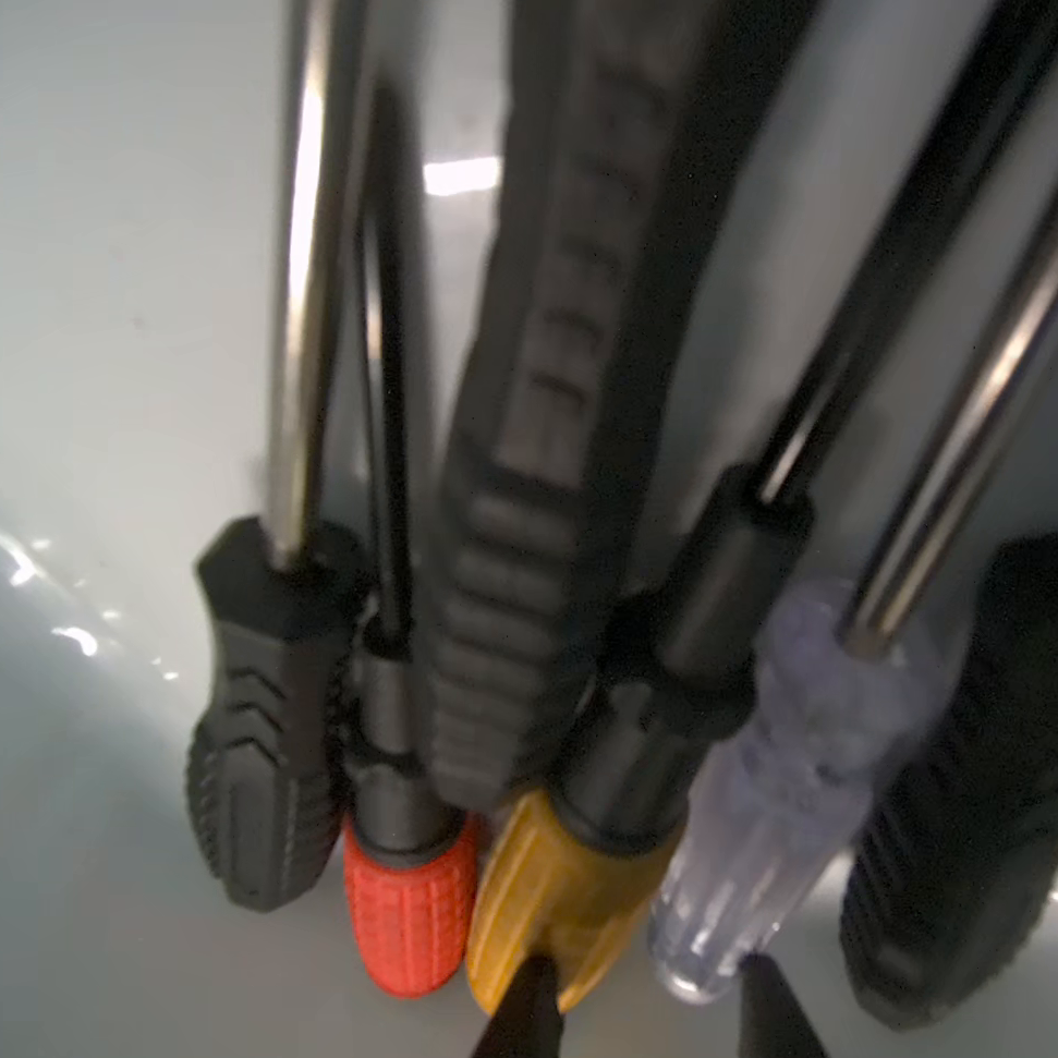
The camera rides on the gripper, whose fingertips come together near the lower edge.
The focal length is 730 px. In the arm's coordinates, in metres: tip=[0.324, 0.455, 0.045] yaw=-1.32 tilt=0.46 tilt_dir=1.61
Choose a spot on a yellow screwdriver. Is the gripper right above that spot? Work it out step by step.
Yellow screwdriver: at (560, 916)
Spot straight below the gripper: (713, 933)
Gap right in the image: about -0.015 m
Gap up in the image: about 0.011 m
Image right, in the arm's axes = (cos(yaw), sin(yaw)) = (cos(-1.32), sin(-1.32)) = (0.248, -0.969)
Image up, in the arm's axes = (-sin(yaw), cos(yaw)) = (0.969, 0.248)
Move = gap right * image right + gap up * image up = -0.015 * (0.248, -0.969) + 0.011 * (0.969, 0.248) = (0.007, 0.017) m
Target = tip + move = (0.324, 0.455) + (0.007, 0.017) = (0.331, 0.472) m
Distance to move = sqrt(0.007^2 + 0.017^2) = 0.018 m
Lined up (within 0.02 m)? 0.018 < 0.02, so yes
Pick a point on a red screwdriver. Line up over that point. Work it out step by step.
Red screwdriver: at (406, 916)
Spot straight below the gripper: (713, 933)
Gap right in the image: about -0.042 m
Gap up in the image: about 0.001 m
Image right, in the arm's axes = (cos(yaw), sin(yaw)) = (cos(-1.32), sin(-1.32)) = (0.248, -0.969)
Image up, in the arm's axes = (-sin(yaw), cos(yaw)) = (0.969, 0.248)
Move = gap right * image right + gap up * image up = -0.042 * (0.248, -0.969) + 0.001 * (0.969, 0.248) = (-0.009, 0.041) m
Target = tip + move = (0.324, 0.455) + (-0.009, 0.041) = (0.315, 0.496) m
Distance to move = sqrt((-0.009)^2 + 0.041^2) = 0.042 m
Lined up already (within 0.02 m)? 0.042 >= 0.02, so no
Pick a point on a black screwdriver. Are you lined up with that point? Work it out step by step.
Black screwdriver: at (265, 754)
Spot straight below the gripper: (713, 933)
Gap right in the image: about -0.048 m
Gap up in the image: about 0.033 m
Image right, in the arm's axes = (cos(yaw), sin(yaw)) = (cos(-1.32), sin(-1.32)) = (0.248, -0.969)
Image up, in the arm's axes = (-sin(yaw), cos(yaw)) = (0.969, 0.248)
Move = gap right * image right + gap up * image up = -0.048 * (0.248, -0.969) + 0.033 * (0.969, 0.248) = (0.020, 0.055) m
Target = tip + move = (0.324, 0.455) + (0.020, 0.055) = (0.344, 0.510) m
Distance to move = sqrt(0.020^2 + 0.055^2) = 0.059 m
Lined up (within 0.02 m)? 0.059 >= 0.02, so no
